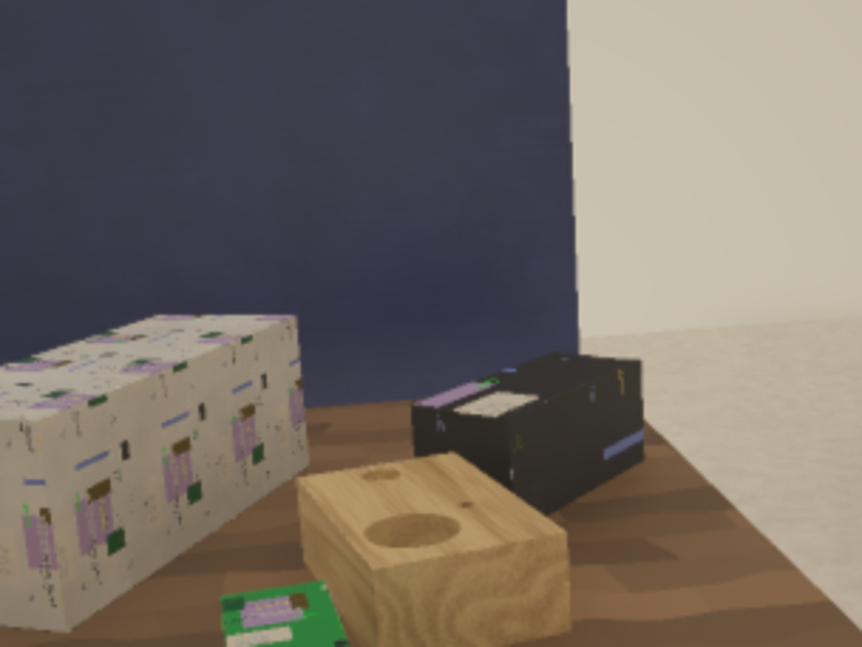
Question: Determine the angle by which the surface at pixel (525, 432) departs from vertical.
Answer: Approx. 0 deg.

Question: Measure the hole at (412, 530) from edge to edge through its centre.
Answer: Approx. 38 mm.

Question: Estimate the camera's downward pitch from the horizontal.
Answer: Approx. 10 deg.

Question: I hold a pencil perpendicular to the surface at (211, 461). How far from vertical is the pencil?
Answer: Approx. 90 deg.

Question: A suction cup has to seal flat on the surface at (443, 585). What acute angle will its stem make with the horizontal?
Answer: Approx. 0 deg.

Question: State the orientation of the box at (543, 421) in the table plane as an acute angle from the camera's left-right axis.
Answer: Approx. 53 deg.

